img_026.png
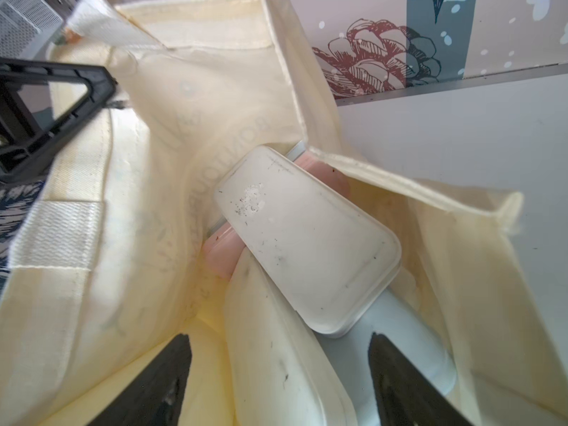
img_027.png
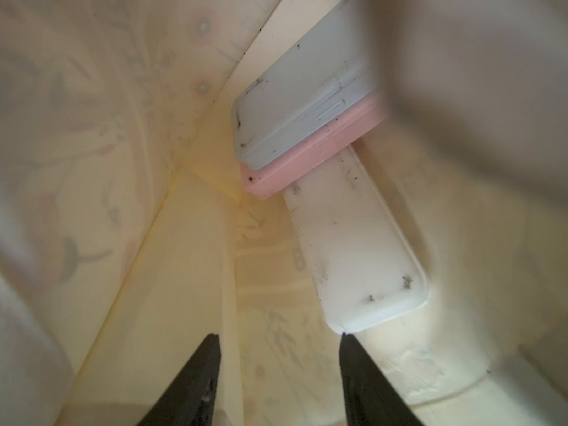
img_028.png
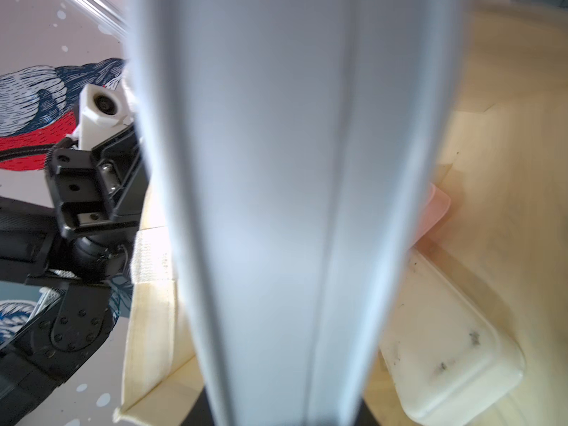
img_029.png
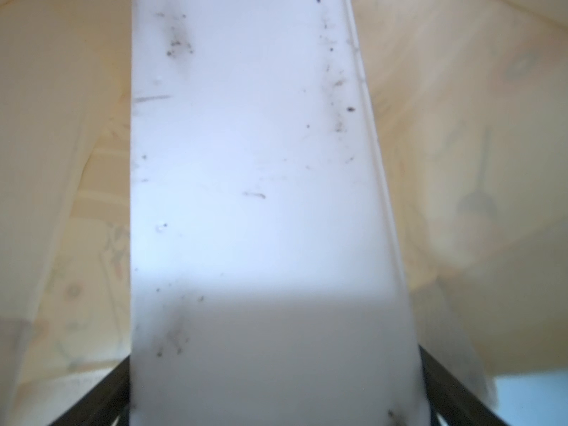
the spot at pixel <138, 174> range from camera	7.3 cm.
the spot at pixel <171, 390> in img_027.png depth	6.6 cm.
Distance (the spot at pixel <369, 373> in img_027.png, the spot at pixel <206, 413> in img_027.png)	5.6 cm.
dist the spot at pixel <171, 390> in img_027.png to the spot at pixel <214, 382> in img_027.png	2.7 cm.
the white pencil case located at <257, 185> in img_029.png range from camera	7.5 cm.
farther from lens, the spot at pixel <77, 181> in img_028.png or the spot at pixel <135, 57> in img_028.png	The spot at pixel <77, 181> in img_028.png.
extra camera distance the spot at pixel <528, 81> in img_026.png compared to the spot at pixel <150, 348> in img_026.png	16.9 cm.
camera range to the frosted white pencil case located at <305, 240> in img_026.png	20.2 cm.
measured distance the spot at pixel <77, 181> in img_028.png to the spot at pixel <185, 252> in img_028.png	19.7 cm.
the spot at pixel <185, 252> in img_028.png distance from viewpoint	6.7 cm.
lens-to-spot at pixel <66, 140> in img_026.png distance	14.7 cm.
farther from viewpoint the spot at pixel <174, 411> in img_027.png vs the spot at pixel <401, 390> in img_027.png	The spot at pixel <401, 390> in img_027.png.
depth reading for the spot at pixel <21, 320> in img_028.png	42.9 cm.
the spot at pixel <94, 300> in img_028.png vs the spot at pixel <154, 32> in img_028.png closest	The spot at pixel <154, 32> in img_028.png.
